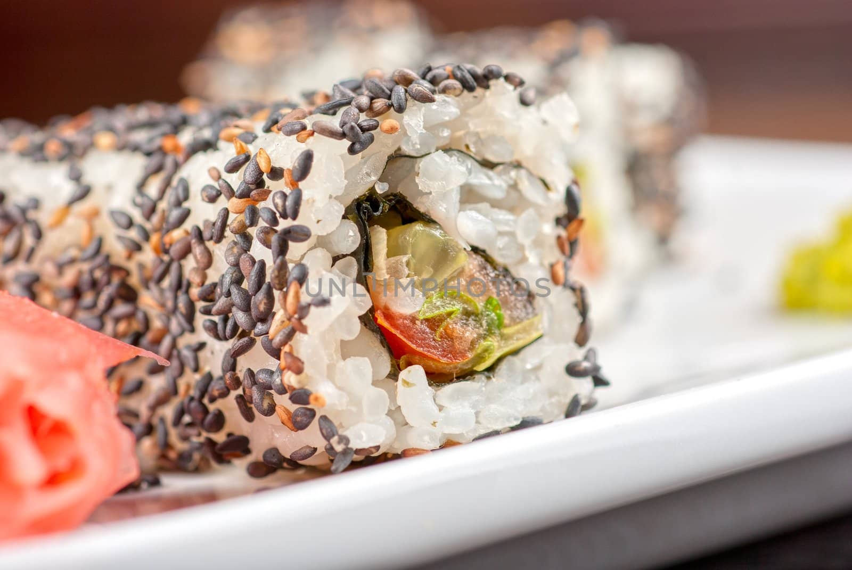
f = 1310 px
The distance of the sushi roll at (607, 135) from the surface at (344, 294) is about 8.3 centimeters.
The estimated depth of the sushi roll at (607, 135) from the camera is 19.9 centimeters.
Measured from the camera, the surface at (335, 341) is 12.9 centimeters away.
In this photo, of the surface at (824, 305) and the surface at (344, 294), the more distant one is the surface at (824, 305).
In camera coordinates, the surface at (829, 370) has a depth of 12.8 centimeters.
